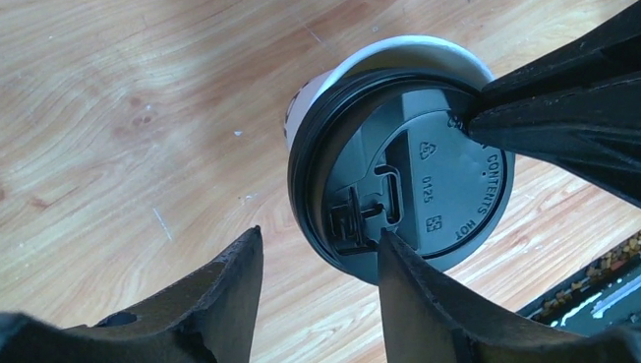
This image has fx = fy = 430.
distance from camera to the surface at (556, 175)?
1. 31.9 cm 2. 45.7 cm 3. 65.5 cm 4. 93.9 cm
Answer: 1
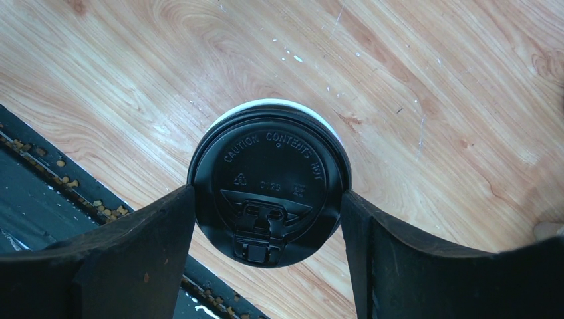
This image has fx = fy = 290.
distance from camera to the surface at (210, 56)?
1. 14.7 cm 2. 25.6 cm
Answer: 2
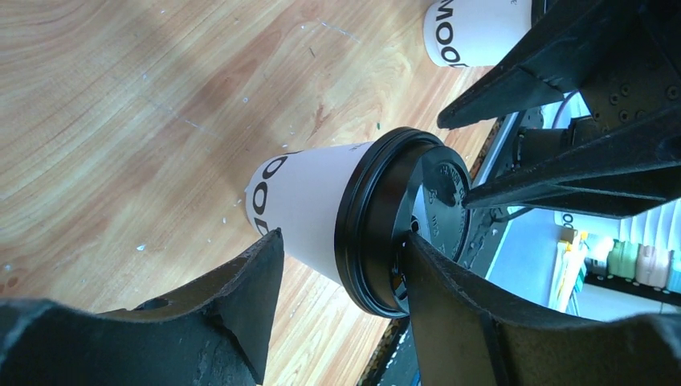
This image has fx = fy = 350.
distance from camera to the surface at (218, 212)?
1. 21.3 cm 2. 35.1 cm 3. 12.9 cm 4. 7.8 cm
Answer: 1
